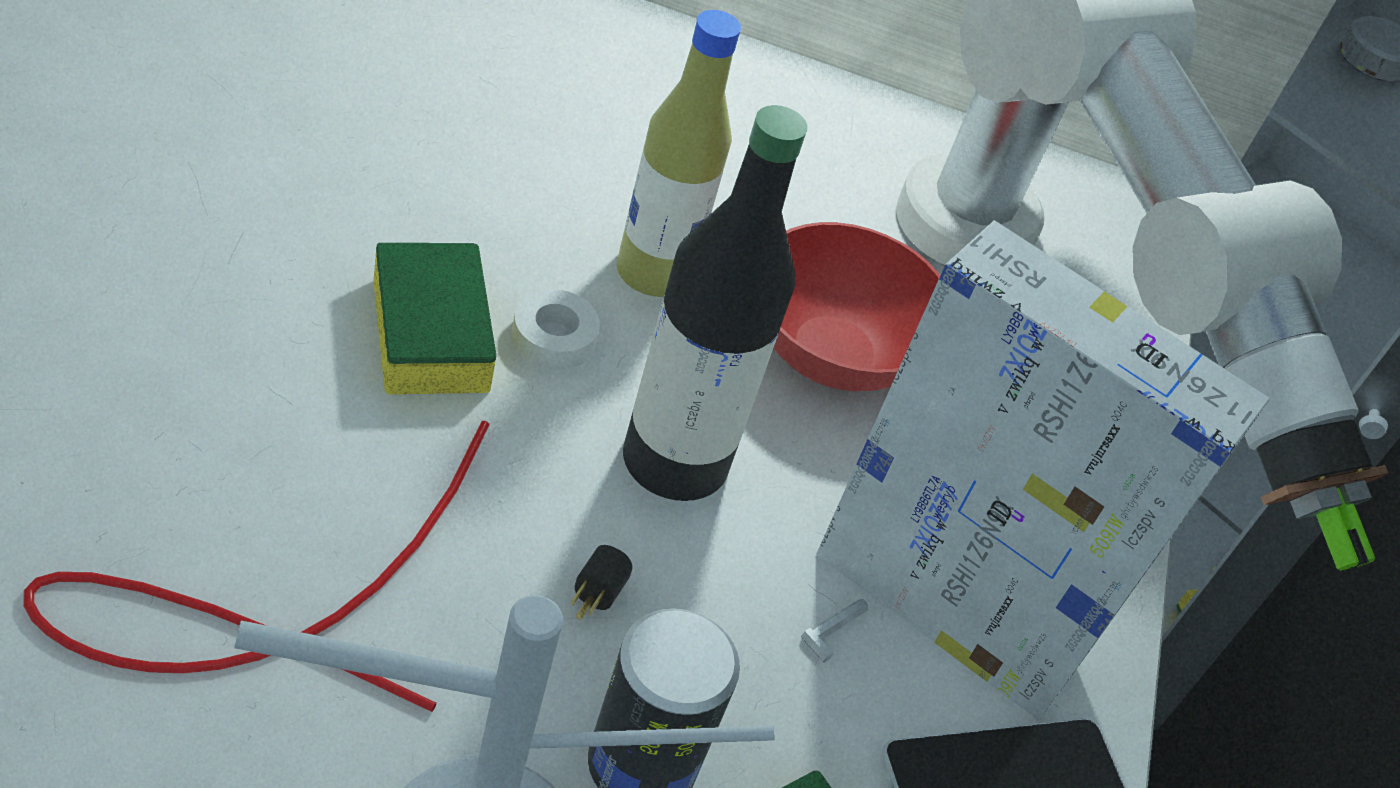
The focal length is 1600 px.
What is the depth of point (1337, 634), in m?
1.581
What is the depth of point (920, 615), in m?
1.053
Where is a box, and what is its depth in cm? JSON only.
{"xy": [1030, 465], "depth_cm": 92.4}
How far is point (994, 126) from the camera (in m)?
1.237
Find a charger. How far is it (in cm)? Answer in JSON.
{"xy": [602, 579], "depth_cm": 99.8}
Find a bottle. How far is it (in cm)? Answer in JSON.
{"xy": [681, 158], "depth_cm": 111.9}
